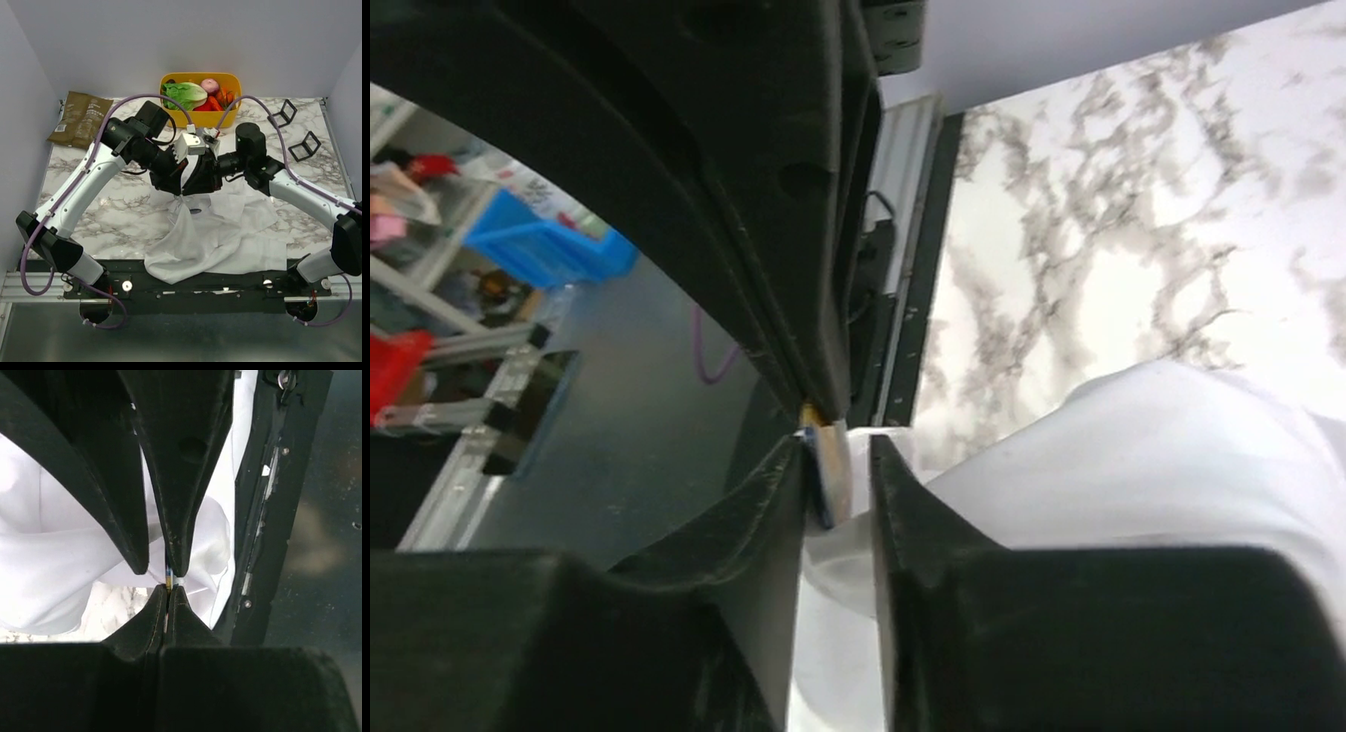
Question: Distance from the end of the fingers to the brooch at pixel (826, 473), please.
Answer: 8 mm

